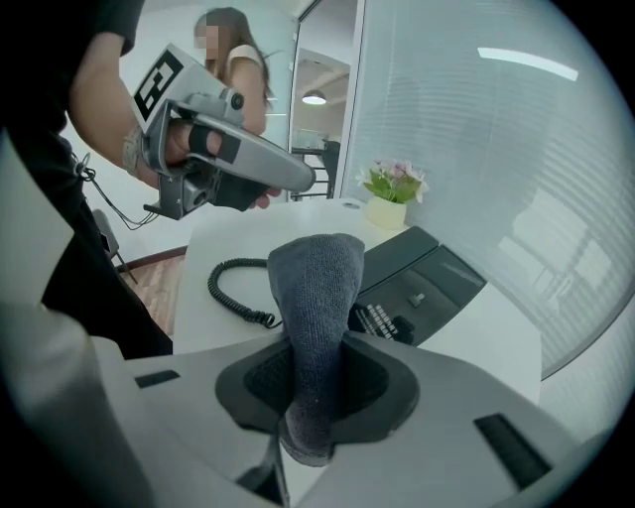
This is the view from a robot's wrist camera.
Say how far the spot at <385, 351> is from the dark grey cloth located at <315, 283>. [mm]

57

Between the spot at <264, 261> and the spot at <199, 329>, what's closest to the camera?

spot at <199, 329>

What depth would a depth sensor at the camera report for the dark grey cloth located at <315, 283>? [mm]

96

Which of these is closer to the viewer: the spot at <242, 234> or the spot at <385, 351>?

spot at <385, 351>

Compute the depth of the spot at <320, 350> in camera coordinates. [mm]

79

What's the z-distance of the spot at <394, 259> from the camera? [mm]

170

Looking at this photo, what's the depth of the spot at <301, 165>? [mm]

104

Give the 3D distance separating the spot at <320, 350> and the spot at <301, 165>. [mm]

128

